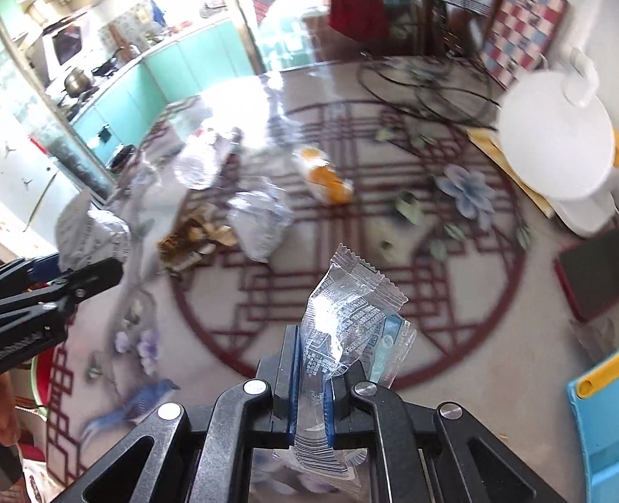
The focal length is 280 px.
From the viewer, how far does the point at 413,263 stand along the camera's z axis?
9.68 inches

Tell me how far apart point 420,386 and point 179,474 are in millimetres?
196

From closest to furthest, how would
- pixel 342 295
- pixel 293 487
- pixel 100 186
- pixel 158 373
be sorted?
pixel 342 295
pixel 293 487
pixel 158 373
pixel 100 186

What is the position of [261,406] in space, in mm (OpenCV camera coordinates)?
(-14, 44, 69)

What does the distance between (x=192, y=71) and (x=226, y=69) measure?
337mm

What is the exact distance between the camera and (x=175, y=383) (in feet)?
0.759

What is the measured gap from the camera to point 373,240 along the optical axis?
268mm

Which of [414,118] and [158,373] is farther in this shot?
[414,118]

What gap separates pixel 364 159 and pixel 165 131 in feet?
1.502

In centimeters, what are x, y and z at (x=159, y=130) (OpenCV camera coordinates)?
(-34.6, -28.4, 53.2)

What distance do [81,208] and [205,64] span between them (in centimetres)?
270.8

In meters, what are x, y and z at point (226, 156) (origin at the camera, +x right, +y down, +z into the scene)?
(-0.121, -0.139, 0.378)

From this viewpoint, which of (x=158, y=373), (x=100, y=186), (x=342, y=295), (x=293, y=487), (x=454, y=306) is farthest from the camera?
(x=100, y=186)

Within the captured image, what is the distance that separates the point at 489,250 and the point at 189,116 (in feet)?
1.999

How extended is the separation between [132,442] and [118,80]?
2.672 metres

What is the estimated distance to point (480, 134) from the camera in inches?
12.02

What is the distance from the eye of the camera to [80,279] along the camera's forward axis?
119 millimetres

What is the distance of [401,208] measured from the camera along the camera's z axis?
0.918 ft

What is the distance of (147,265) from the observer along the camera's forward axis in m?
0.320

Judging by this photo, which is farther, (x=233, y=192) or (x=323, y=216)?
(x=233, y=192)

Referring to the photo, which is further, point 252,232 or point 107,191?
point 107,191

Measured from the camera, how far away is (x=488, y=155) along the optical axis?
0.293m

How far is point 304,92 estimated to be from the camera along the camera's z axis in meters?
0.458
